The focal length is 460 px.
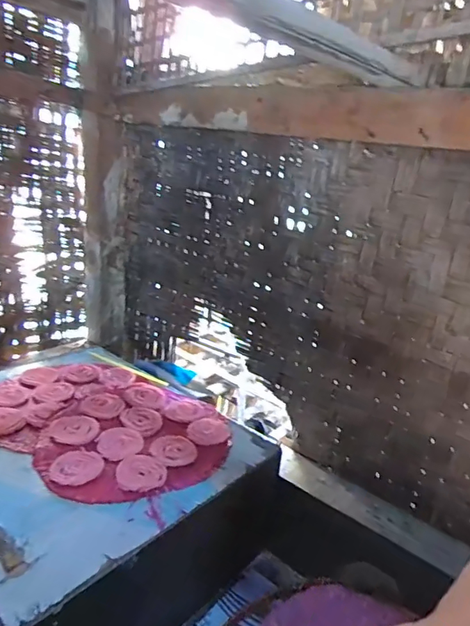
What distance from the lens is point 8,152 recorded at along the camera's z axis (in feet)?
3.88

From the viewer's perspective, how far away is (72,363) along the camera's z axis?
1.10 metres

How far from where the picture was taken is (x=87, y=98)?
119.2 cm

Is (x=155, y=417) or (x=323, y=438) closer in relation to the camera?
(x=155, y=417)

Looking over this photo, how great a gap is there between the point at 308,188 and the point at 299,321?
29.1 cm

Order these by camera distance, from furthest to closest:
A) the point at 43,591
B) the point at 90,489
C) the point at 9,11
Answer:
the point at 9,11 → the point at 90,489 → the point at 43,591

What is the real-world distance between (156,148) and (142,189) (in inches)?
5.15

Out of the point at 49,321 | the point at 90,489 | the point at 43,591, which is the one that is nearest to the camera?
the point at 43,591

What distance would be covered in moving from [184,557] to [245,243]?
67.6 centimetres

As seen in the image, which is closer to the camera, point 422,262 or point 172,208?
point 422,262

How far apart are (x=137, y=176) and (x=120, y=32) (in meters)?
0.35

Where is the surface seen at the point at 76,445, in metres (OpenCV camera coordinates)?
(-0.269, 0.225, 0.789)

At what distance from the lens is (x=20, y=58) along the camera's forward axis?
3.635 ft

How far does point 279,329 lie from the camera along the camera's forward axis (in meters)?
1.10

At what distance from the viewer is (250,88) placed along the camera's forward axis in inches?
38.11

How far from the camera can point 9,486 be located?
691 millimetres

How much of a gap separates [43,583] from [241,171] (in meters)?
0.86

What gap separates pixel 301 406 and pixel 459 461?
0.35 metres

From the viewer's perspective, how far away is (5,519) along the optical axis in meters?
0.65

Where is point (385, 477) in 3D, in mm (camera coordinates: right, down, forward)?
(317, 346, 977)

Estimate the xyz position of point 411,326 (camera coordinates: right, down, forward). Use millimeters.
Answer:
(329, 26, 865)

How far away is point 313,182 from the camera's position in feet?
3.13

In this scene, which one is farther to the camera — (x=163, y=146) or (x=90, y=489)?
(x=163, y=146)
